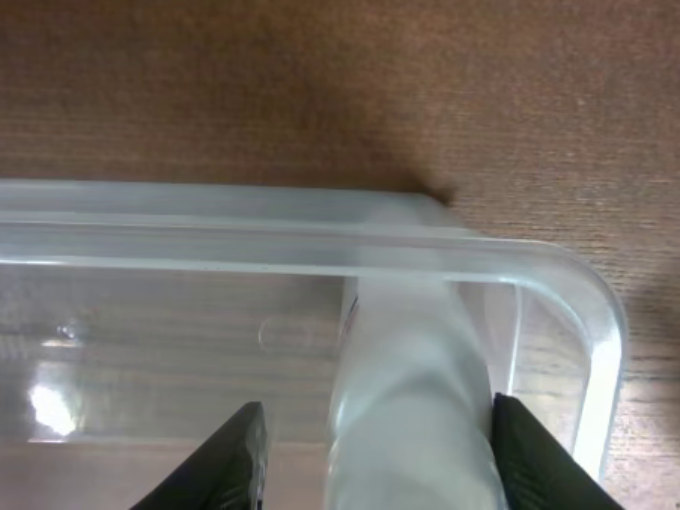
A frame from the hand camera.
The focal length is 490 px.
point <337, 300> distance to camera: 19.2 cm
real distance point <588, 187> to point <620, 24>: 5.5 cm
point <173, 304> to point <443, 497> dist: 14.9 cm
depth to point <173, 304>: 19.5 cm
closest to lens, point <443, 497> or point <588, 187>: point <443, 497>
